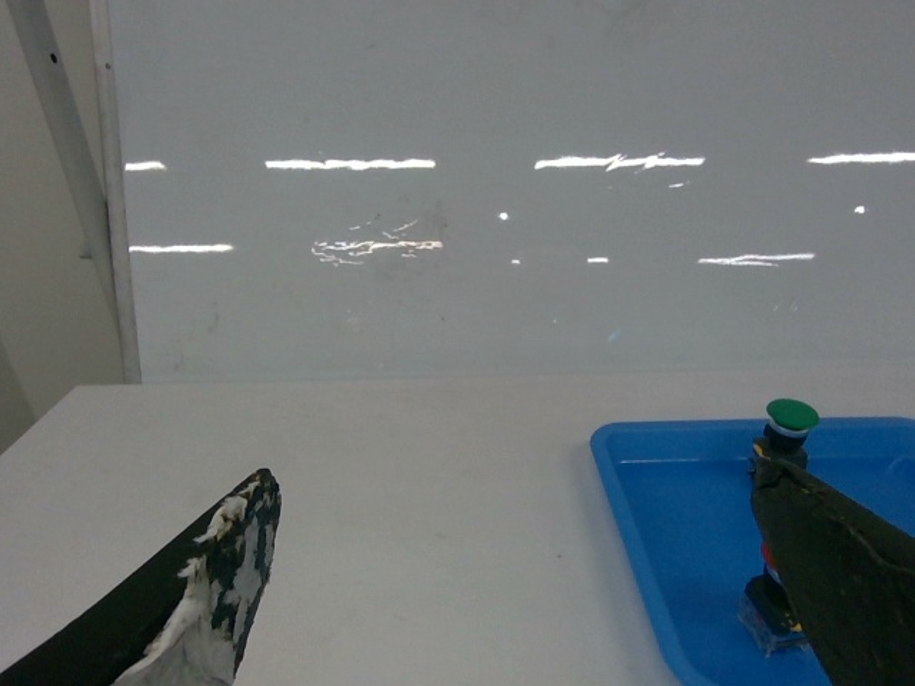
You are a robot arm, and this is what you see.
Vertically, in the gripper's view, how far is the tray @ x=672, y=502 from the jaws' center line?
1. 28.3cm down
2. 28.3cm up
1. 28.3cm down
Give the lateral move that would center the gripper on the tray @ x=672, y=502.
1. 16.2cm left
2. 16.2cm right
2. 16.2cm right
How far does the hand have to reach forward to get level with the tray @ x=672, y=502?
1. 28.1cm
2. 12.9cm
1. 28.1cm
